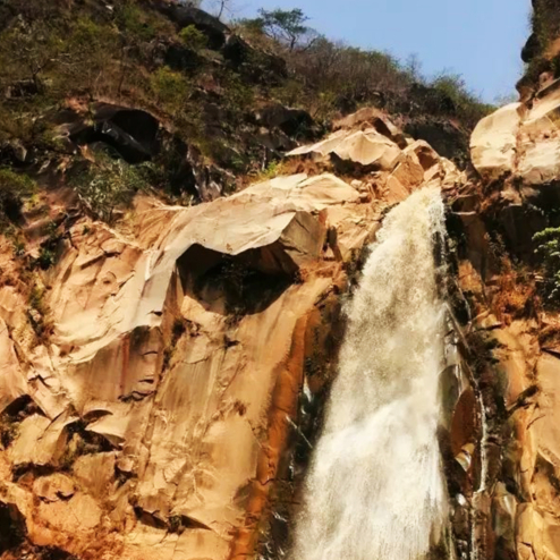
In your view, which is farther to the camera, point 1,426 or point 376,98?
point 376,98

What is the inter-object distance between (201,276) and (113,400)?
420cm

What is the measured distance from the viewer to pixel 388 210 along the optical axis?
2612 centimetres

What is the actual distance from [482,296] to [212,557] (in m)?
8.95

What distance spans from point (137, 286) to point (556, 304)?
36.4 ft

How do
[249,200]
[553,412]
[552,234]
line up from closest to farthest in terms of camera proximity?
1. [553,412]
2. [552,234]
3. [249,200]

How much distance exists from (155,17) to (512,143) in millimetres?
26148

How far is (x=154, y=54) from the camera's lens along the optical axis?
41385 millimetres

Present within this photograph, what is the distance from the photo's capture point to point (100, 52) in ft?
118

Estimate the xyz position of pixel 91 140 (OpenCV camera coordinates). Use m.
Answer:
(-6.46, -4.75, 31.39)

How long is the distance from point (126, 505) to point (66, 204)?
1174 centimetres

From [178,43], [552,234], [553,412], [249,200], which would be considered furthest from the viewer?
[178,43]

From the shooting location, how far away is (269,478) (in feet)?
62.1

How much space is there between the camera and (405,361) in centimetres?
2093

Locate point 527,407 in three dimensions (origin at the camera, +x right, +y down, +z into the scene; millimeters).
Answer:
(5160, 2648, 18205)

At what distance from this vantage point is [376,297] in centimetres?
2279

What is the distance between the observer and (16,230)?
27.2 m

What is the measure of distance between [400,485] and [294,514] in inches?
91.8

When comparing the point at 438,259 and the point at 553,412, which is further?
the point at 438,259

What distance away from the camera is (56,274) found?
2584cm

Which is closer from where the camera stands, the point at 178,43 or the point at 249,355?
the point at 249,355

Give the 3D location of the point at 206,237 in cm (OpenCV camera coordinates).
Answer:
(-197, -113, 2441)

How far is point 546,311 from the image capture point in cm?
2012
